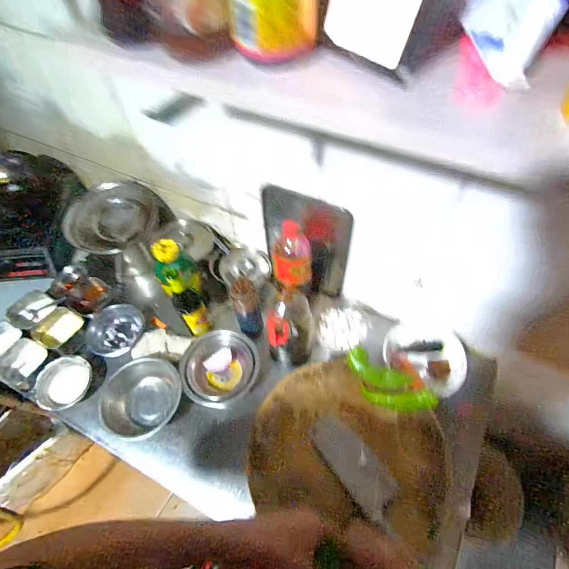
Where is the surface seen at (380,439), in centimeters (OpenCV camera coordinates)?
(18.9, 30.7, 64.1)

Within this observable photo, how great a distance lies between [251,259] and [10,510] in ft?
5.340

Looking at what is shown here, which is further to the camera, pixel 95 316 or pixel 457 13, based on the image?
pixel 95 316

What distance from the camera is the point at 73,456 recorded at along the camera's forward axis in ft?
5.207

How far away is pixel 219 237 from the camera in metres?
1.036

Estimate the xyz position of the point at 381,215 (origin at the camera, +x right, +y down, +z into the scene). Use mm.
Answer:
(253, -175, 874)

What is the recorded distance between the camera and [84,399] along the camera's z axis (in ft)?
2.761

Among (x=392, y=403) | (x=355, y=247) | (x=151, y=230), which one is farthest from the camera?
(x=151, y=230)

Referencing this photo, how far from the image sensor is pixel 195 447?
2.543ft

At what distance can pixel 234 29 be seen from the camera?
0.953 feet

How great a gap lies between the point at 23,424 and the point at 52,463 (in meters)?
0.314

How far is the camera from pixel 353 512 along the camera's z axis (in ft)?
1.911

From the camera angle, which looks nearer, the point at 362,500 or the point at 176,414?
the point at 362,500

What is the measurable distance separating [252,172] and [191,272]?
0.969 feet

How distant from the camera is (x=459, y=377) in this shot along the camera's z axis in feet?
2.527

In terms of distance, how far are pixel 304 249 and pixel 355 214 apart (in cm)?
20.2

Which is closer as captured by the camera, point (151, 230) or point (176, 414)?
point (176, 414)

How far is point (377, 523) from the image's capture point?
0.563 m

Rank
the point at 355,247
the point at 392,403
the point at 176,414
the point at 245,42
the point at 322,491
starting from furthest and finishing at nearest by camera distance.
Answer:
the point at 355,247 → the point at 176,414 → the point at 392,403 → the point at 322,491 → the point at 245,42

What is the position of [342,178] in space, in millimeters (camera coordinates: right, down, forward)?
(148, -264, 857)

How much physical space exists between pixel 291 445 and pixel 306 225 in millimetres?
494

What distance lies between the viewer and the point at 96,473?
1.649 metres

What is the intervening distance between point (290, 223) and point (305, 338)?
25.5cm
